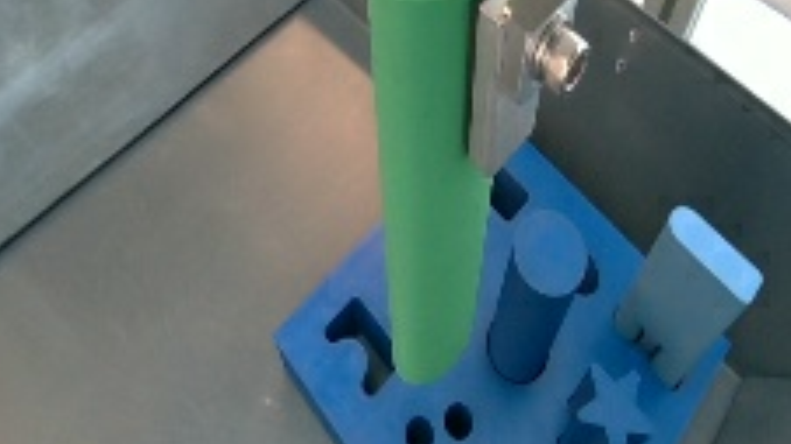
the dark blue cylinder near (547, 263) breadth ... 3.9 cm.
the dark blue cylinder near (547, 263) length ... 10.2 cm.
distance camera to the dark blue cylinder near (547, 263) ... 29.4 cm.
